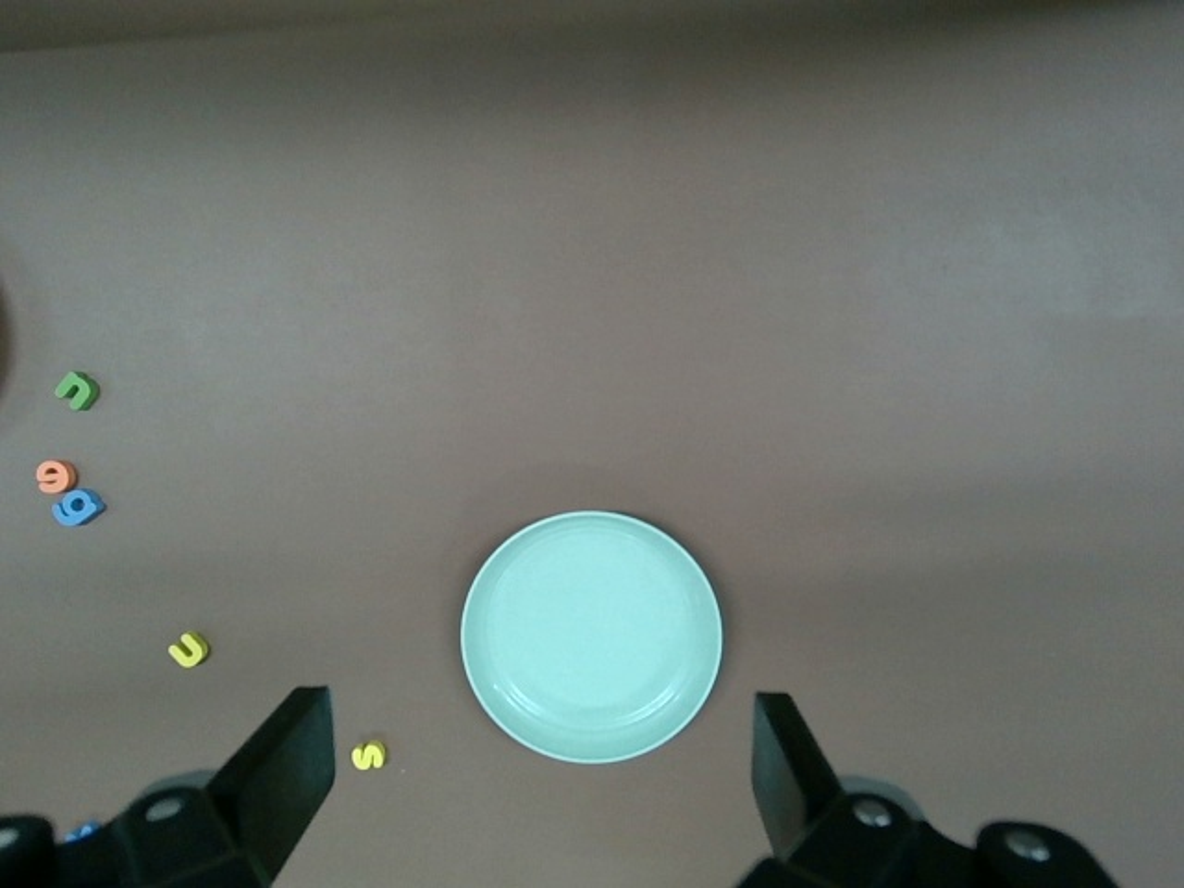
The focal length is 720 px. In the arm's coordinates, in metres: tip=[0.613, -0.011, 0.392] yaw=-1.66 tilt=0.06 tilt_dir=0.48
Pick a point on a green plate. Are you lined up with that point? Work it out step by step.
Green plate: pixel (589, 628)
Spot straight below the gripper: (594, 491)
Offset right in the image ≈ -0.005 m
Offset up in the image ≈ -0.107 m
Image right, in the arm's axes = (cos(yaw), sin(yaw)) = (cos(-1.66), sin(-1.66)) = (-0.089, -0.996)
Image up, in the arm's axes = (-sin(yaw), cos(yaw)) = (0.996, -0.089)
Move = offset right * image right + offset up * image up = -0.005 * (-0.089, -0.996) + (-0.107) * (0.996, -0.089) = (-0.106, 0.015) m
Target = tip + move = (0.613, -0.011) + (-0.106, 0.015) = (0.507, 0.004) m
Distance to move = sqrt((-0.106)^2 + 0.015^2) = 0.107 m
Lined up (within 0.02 m)? 0.107 >= 0.02, so no
